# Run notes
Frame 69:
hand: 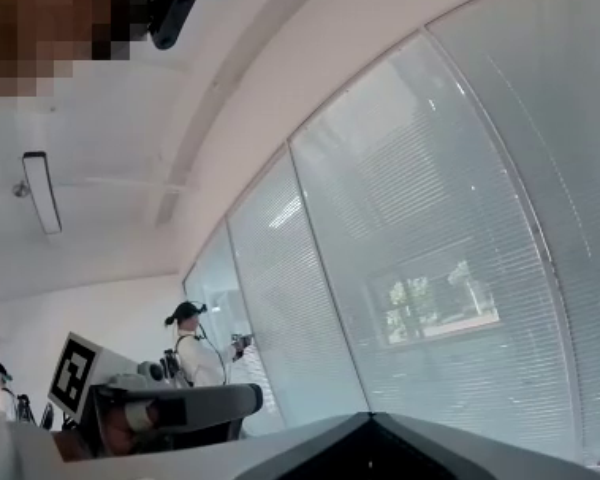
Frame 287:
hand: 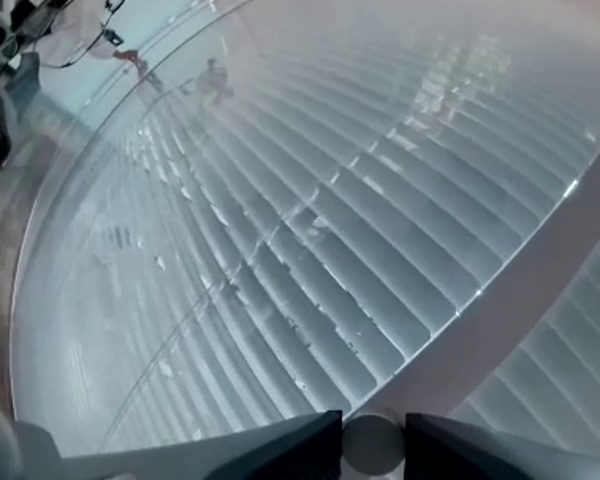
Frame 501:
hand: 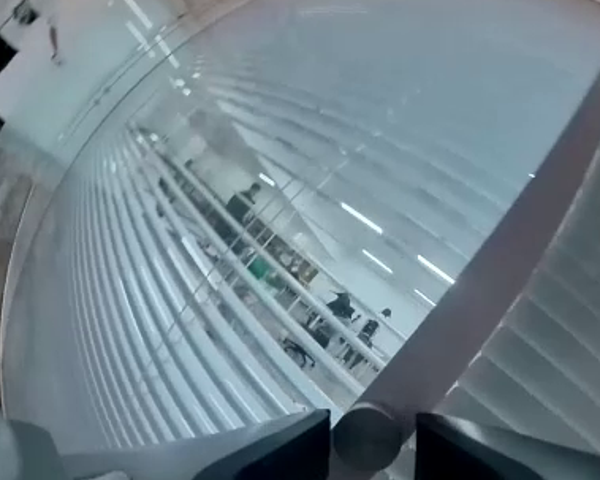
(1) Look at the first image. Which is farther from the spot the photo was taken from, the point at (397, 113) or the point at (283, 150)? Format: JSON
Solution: {"value": "point at (283, 150)"}
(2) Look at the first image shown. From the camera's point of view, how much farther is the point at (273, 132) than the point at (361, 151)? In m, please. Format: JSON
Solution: {"value_m": 0.63}
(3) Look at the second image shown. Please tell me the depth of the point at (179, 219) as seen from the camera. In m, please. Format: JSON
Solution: {"value_m": 0.28}
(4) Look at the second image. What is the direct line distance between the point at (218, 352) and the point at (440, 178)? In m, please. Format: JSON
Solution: {"value_m": 0.23}
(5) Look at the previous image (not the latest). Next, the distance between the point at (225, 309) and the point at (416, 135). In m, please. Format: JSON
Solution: {"value_m": 0.22}
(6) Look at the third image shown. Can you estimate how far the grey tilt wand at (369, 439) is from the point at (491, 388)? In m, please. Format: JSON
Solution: {"value_m": 0.08}
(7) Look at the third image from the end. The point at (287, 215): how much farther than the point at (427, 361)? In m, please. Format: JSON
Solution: {"value_m": 0.82}
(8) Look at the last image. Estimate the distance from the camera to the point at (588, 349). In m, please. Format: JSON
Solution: {"value_m": 0.06}
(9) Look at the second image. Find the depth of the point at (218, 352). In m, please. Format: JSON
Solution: {"value_m": 0.19}
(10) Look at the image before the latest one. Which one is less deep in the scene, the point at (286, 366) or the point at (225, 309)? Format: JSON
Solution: {"value": "point at (286, 366)"}
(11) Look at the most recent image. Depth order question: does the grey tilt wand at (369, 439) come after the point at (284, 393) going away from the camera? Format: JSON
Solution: {"value": false}
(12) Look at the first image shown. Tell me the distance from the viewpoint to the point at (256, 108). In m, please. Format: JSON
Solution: {"value_m": 2.17}
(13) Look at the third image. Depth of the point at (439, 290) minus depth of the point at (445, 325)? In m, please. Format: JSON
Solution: {"value_m": 0.04}
